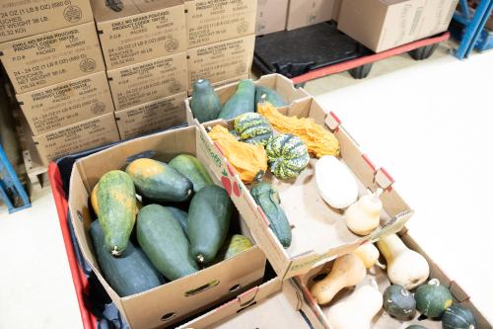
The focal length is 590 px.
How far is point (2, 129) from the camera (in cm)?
201.6
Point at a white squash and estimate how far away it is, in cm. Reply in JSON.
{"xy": [339, 278], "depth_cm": 144.0}
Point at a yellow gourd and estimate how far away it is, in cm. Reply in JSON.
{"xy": [302, 130], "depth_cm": 155.5}
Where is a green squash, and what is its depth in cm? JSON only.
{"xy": [287, 156], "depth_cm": 146.8}
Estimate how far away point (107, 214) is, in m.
1.397
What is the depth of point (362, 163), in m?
1.490
